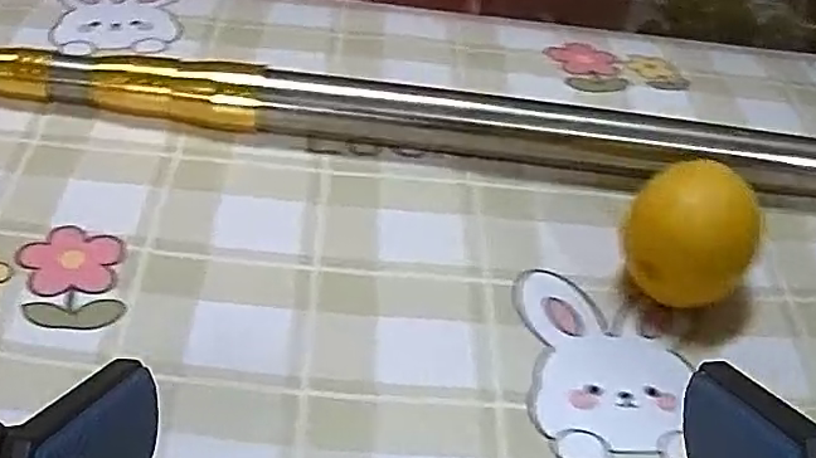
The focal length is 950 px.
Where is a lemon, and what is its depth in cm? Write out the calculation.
Pixel: (697, 223)
Edges: (658, 303), (722, 165)
Apparent size = √((722 - 658)² + (303 - 165)²) = 152 px
Physical size ≈ 5.8 cm
Depth = focal length · physical size / apparent size = 950 · 5.8 / 152 = 36.2 cm
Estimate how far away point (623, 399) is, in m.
0.32
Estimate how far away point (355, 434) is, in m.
0.30
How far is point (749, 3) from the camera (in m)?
0.78
